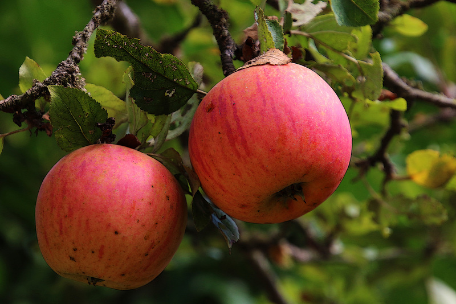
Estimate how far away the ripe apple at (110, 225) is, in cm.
83.6
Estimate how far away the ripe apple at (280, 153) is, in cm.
83.3
